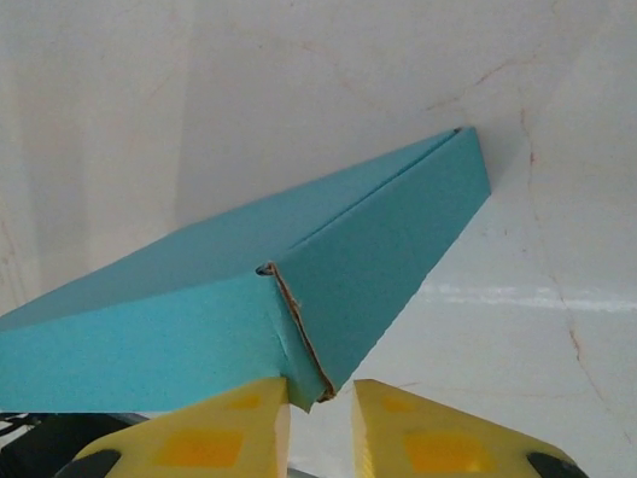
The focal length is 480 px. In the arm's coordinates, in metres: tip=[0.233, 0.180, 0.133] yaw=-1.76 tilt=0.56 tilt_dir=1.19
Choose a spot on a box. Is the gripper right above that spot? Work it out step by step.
Box: pixel (234, 305)
Spot straight below the gripper: (322, 401)
Error right in the image ≈ -0.017 m
Error up in the image ≈ 0.019 m
Image right, in the arm's axes = (cos(yaw), sin(yaw)) = (cos(-1.76), sin(-1.76)) = (-0.188, -0.982)
Image up, in the arm's axes = (-sin(yaw), cos(yaw)) = (0.982, -0.188)
Move = error right × image right + error up × image up = -0.017 × (-0.188, -0.982) + 0.019 × (0.982, -0.188) = (0.022, 0.013) m
New position = tip + move = (0.233, 0.180) + (0.022, 0.013) = (0.255, 0.193) m
Distance to move = √(0.022² + 0.013²) = 0.026 m
Lined up (within 0.02 m)? 0.026 ≥ 0.02, so no
